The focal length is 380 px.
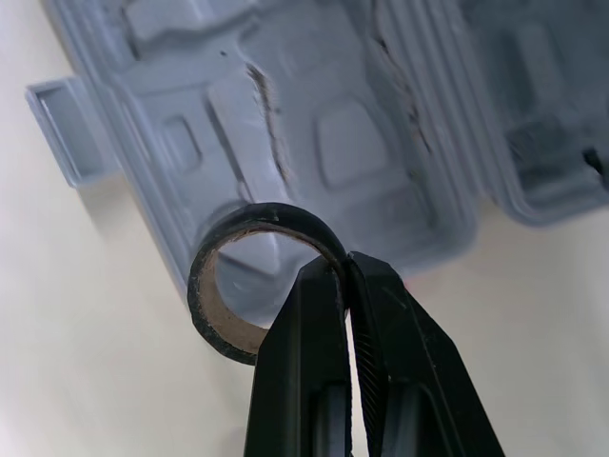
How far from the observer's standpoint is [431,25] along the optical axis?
0.126 metres

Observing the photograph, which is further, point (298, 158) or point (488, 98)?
point (298, 158)

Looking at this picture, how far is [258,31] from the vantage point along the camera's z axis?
0.468ft

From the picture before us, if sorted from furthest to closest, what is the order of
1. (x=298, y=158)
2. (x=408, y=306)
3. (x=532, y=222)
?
(x=298, y=158), (x=532, y=222), (x=408, y=306)

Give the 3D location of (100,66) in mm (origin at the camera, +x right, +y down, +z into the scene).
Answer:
(-84, -67, 149)

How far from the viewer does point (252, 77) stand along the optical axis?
14.7cm

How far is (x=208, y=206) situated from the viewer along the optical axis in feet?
0.524

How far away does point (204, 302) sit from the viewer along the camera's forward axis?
0.084m

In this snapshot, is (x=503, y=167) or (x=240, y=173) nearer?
(x=503, y=167)

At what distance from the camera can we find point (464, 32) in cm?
12.2

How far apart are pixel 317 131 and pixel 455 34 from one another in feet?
0.190

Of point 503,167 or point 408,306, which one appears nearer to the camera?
point 408,306

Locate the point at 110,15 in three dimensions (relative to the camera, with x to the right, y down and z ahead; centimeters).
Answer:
(-7.9, -8.6, 14.7)

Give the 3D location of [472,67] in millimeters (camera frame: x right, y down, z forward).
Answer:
(55, -55, 123)

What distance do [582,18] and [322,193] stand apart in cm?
11.0

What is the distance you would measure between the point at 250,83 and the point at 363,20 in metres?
0.048

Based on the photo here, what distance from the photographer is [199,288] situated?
8.3cm

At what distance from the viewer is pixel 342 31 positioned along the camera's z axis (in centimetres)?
13.9

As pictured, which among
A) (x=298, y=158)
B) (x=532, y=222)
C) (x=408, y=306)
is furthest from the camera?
(x=298, y=158)

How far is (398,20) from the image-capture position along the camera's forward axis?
128 mm

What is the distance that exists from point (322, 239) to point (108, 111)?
0.121 m

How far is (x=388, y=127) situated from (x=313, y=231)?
79 mm

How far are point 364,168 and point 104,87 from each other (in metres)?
0.111
